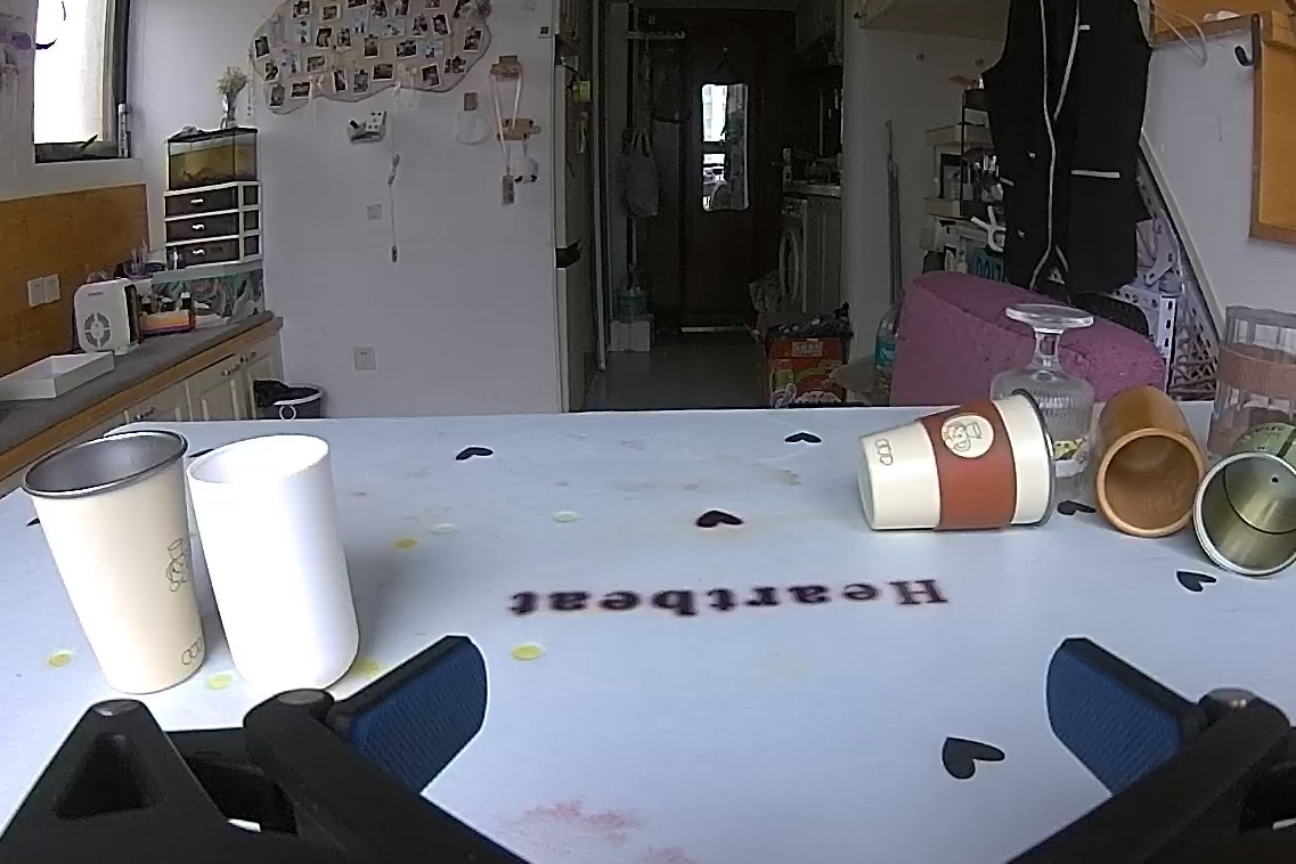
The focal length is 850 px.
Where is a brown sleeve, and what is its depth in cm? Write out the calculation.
Position in the image: (958, 465)
Edges: (937, 473), (1015, 461)
Size in pixels = √((1015 - 937)² + (473 - 461)²) = 79 px
True size ≈ 4.3 cm
Depth = focal length · true size / size in pixels = 850 · 4.3 / 79 = 46.3 cm
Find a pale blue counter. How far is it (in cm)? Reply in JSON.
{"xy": [769, 710], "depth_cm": 31.3}
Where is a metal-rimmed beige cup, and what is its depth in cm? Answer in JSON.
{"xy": [120, 562], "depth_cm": 26.1}
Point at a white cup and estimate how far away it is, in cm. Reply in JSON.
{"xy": [276, 562], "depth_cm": 27.8}
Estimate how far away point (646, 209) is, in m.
4.238
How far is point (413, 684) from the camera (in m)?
0.104
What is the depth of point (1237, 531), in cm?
42.8
